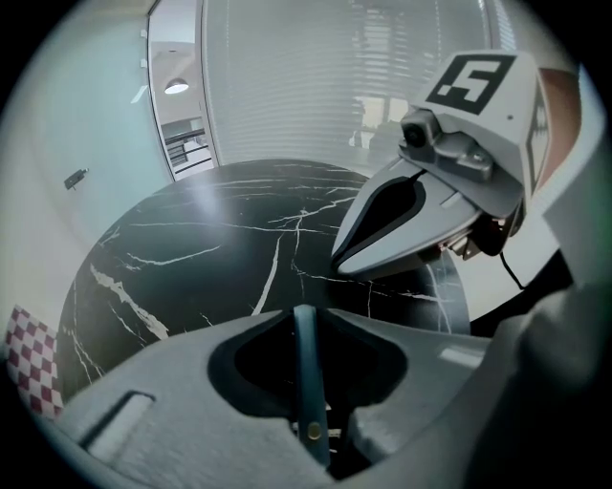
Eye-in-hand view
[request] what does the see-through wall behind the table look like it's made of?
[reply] glass
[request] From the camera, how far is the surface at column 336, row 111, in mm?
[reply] 366 mm.
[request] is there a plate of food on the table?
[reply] no, there's no plate of food on it.
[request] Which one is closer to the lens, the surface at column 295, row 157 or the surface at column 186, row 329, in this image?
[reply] The surface at column 186, row 329.
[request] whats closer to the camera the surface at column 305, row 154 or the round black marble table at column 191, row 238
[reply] The round black marble table at column 191, row 238.
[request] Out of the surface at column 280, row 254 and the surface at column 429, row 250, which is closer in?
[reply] The surface at column 429, row 250.
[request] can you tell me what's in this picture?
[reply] a fisheye view of two grey grippers over a round black table with white veins, with a glass wall and blinds behind it.
